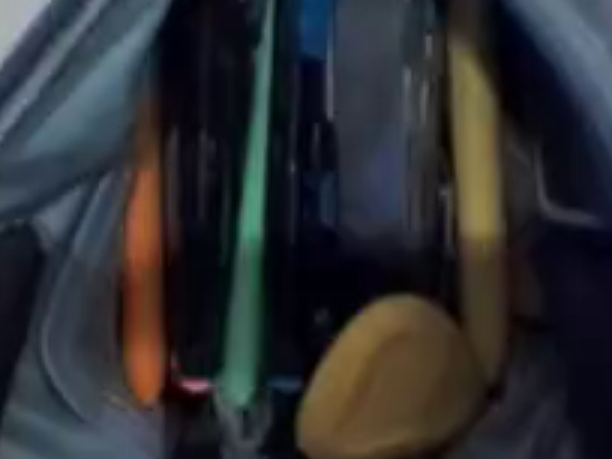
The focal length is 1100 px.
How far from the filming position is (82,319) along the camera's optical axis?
223 mm

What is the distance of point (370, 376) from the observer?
223 mm

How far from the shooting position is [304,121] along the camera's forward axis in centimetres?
22.5

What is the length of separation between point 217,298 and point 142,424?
3.0 centimetres

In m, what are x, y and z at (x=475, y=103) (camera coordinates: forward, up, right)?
(0.228, 0.026, 0.035)

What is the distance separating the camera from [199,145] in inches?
9.08

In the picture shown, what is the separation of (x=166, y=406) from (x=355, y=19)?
0.089m

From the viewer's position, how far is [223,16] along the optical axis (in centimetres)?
22.9

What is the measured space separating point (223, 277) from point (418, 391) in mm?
47

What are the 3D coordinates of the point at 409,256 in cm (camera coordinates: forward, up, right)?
(22.9, -0.5, 2.1)

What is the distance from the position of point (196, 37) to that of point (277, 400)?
7.9 cm

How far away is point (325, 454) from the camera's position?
233 mm

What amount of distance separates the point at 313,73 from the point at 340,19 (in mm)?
12

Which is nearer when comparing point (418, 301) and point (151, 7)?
point (151, 7)

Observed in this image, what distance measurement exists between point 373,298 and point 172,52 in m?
0.067

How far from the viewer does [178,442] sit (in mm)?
232

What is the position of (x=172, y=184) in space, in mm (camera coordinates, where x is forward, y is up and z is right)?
(230, 10, -28)

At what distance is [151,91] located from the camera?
0.753 ft

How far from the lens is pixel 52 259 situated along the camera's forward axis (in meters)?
0.215
